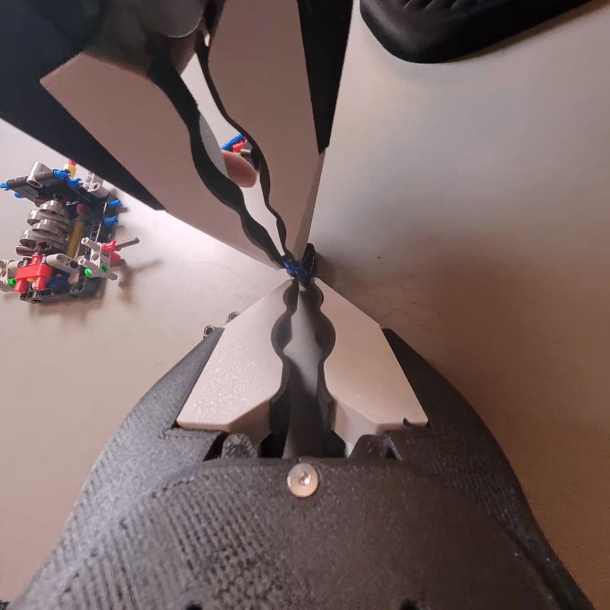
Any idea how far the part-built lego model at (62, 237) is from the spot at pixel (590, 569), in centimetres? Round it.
About 33 centimetres.
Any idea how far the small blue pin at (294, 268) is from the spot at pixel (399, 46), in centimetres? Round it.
About 19 centimetres.
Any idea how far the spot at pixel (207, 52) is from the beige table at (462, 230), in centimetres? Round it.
About 14 centimetres.
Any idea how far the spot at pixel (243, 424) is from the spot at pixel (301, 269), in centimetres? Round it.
About 9 centimetres.
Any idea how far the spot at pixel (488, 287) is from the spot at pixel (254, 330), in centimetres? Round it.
About 13 centimetres.
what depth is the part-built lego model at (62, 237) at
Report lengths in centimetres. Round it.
About 18 centimetres.
